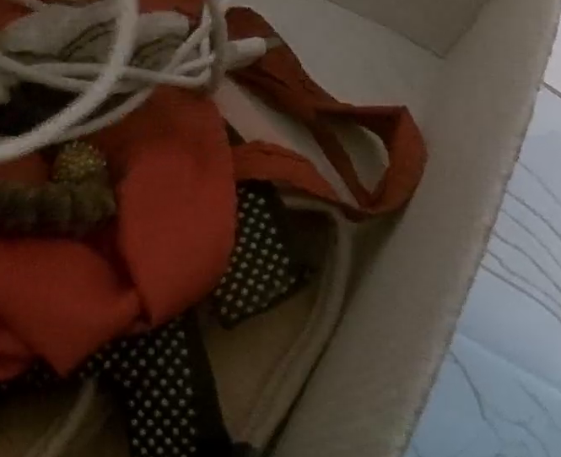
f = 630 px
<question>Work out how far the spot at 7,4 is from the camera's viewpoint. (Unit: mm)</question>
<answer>I'd say 166 millimetres.</answer>
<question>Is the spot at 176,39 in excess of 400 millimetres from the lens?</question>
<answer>no</answer>
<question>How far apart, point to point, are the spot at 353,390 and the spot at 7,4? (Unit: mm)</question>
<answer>146 millimetres</answer>
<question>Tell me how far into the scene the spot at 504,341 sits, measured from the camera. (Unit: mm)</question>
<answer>The spot at 504,341 sits about 226 millimetres away.</answer>
